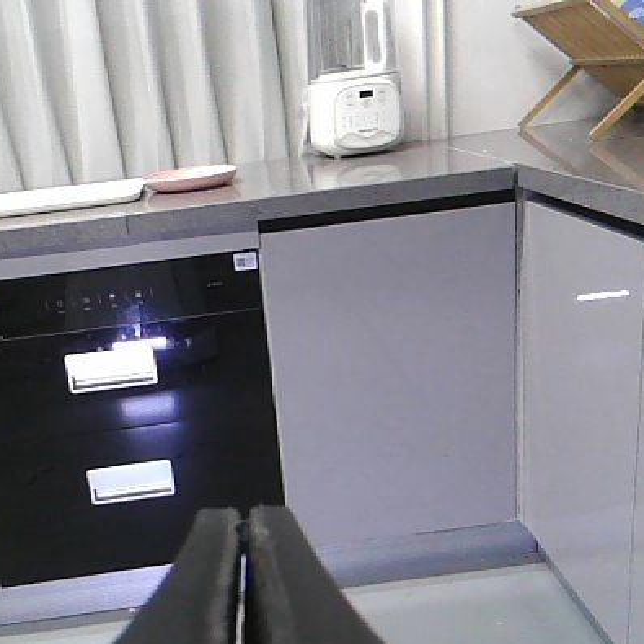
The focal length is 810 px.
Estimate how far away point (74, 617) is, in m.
1.700
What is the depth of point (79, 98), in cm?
192.1
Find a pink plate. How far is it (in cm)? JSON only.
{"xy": [198, 178], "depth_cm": 155.7}
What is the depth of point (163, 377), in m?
1.521
